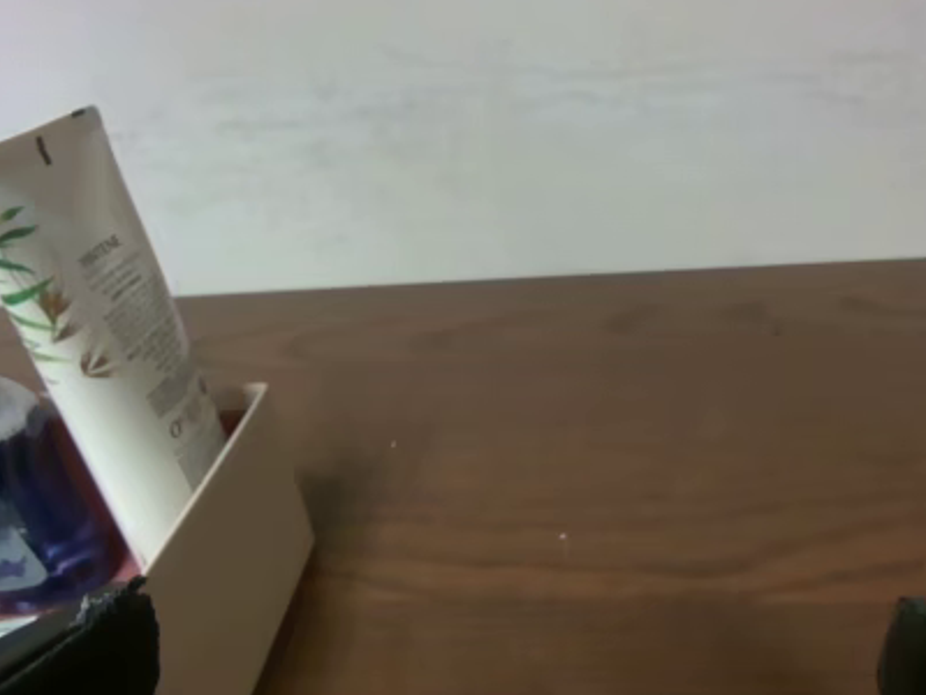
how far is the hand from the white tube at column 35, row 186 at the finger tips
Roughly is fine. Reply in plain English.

About 22 cm straight-line.

